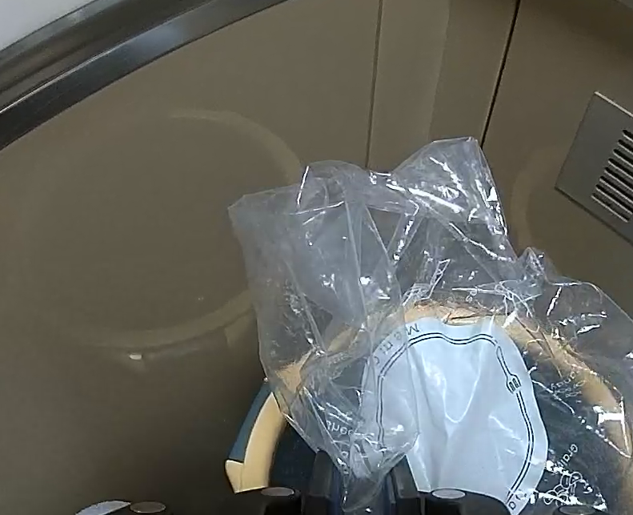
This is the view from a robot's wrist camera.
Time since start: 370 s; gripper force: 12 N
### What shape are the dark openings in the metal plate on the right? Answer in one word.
Slots

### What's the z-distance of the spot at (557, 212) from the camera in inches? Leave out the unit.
14.6

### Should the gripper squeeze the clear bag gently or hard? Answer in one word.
Gently

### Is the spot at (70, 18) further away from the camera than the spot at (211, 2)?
no

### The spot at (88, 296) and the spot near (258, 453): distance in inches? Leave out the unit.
6.4

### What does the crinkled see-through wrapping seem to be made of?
It seems to be made of thin clear plastic.

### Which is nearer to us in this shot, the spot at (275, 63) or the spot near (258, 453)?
spot at (275, 63)

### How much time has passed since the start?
370 seconds have passed since the start.

